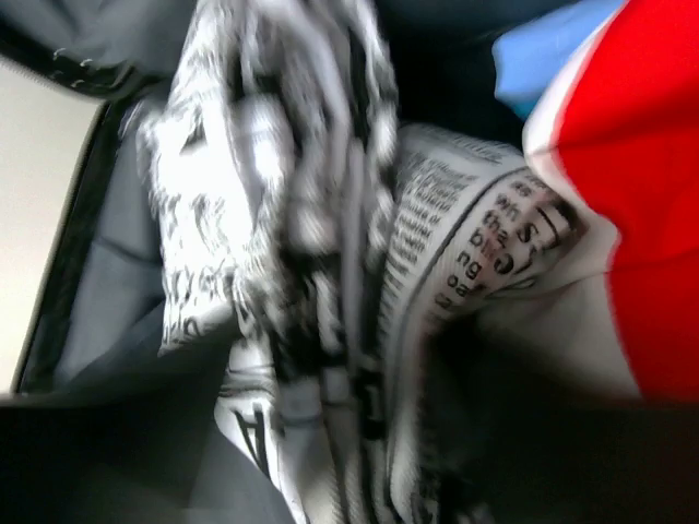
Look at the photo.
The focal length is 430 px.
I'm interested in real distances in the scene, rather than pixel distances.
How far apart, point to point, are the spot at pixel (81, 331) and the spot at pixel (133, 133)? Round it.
Best guess: 5 in.

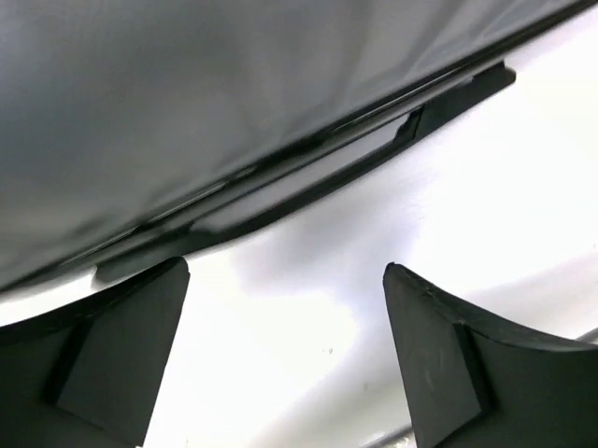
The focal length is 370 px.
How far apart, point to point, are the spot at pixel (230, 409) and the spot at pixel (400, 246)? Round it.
Best guess: 7 in.

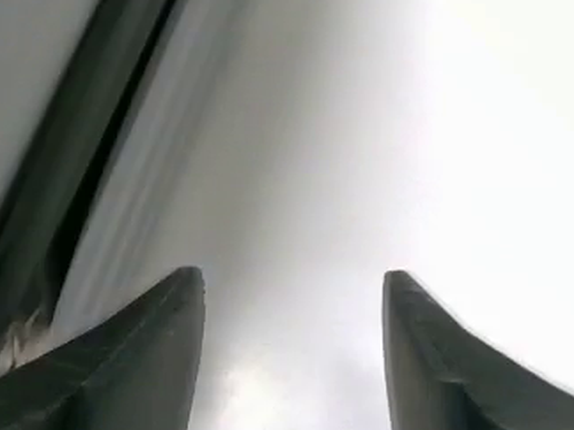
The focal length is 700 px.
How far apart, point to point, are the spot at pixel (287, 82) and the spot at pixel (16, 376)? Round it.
Best guess: 11 in.

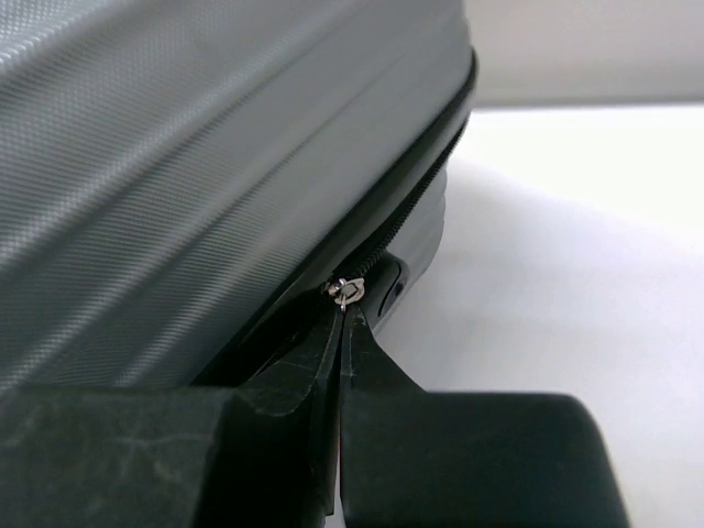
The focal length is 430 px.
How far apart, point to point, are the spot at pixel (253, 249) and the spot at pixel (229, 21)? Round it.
Best guess: 2 in.

